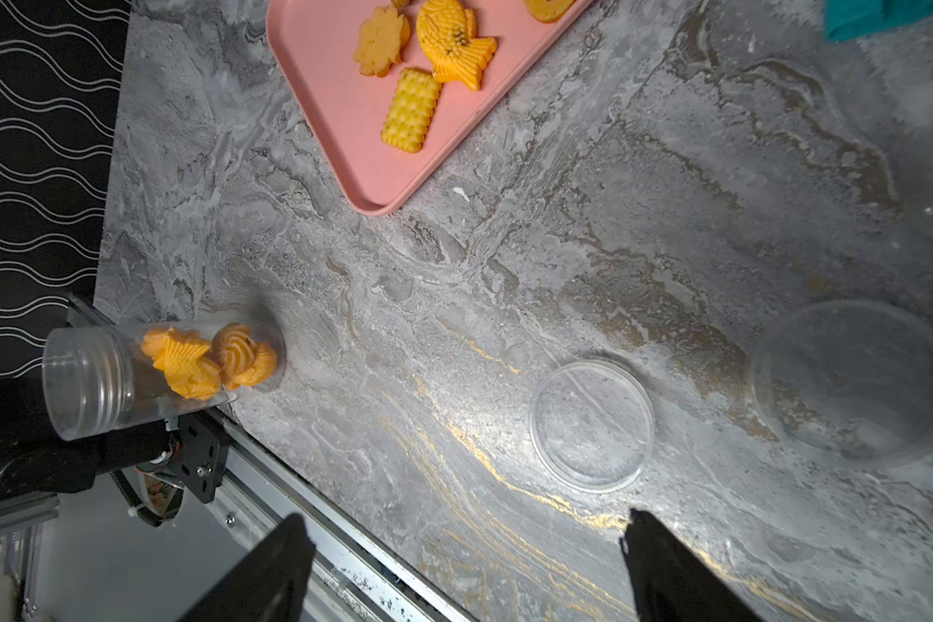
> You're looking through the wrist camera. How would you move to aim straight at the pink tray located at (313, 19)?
131 millimetres left / 155 millimetres up
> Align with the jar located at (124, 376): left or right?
Left
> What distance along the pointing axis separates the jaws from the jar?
Approx. 133 millimetres
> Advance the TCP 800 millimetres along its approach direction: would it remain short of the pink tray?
No
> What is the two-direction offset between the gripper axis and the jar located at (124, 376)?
219 millimetres left / 47 millimetres down
